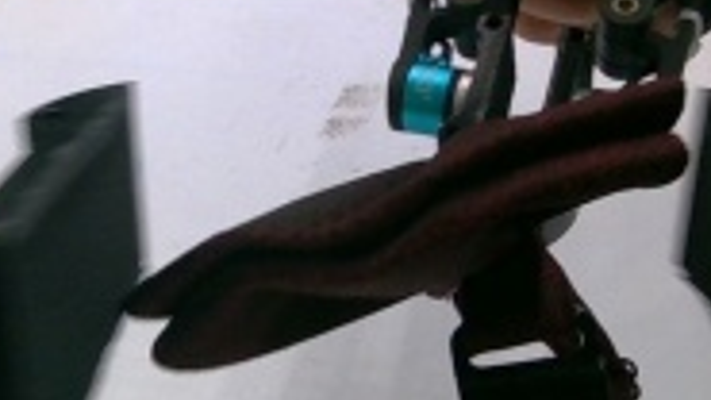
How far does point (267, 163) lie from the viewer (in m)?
0.423

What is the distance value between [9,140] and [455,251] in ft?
1.321

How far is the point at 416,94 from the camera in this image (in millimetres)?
178

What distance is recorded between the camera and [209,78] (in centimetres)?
48.4

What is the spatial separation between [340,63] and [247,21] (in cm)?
8.1

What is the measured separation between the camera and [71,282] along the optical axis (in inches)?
3.31

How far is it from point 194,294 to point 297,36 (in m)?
0.442

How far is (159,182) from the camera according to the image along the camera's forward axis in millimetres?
414

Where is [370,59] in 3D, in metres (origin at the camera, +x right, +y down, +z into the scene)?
(0.009, -0.084, 0.493)

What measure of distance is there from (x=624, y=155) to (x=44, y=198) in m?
0.060

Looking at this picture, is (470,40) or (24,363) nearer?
(24,363)

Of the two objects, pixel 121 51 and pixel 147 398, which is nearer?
pixel 147 398

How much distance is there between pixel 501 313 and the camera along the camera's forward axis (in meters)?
0.108

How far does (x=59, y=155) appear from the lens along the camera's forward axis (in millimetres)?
86

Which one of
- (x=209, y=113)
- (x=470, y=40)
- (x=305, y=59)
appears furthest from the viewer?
(x=305, y=59)

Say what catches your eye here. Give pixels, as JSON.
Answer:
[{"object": "tie", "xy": [420, 225]}]

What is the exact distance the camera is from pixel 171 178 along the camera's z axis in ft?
1.369

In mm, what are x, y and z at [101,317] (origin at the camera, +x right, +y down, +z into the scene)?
(-28, 13, 93)
